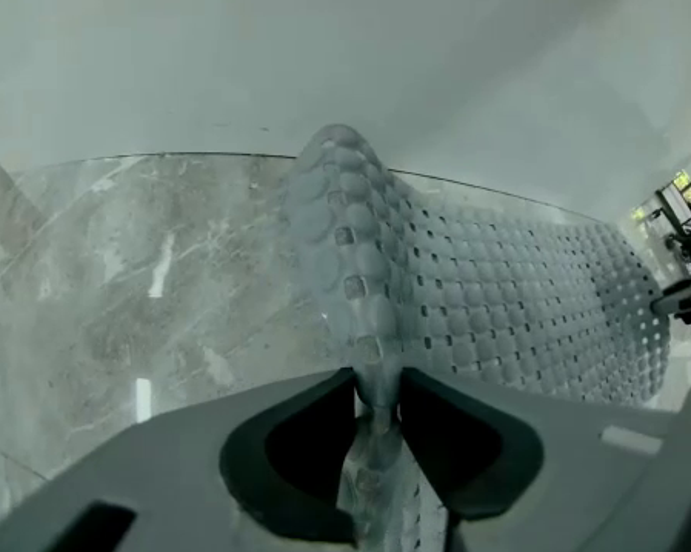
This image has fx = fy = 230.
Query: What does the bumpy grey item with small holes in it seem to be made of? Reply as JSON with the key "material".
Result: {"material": "soft plastic or rubber"}
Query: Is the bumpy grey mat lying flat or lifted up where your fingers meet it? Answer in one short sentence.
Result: It is lifted up into a ridge between the fingers.
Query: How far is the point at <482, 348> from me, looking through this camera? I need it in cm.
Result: 17.2
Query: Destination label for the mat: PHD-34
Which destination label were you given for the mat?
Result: PHD-34
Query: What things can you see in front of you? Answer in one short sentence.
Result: I can see a bumpy grey mat with holes, dark gripper fingers, a marble-patterned surface and a plain pale area behind it.
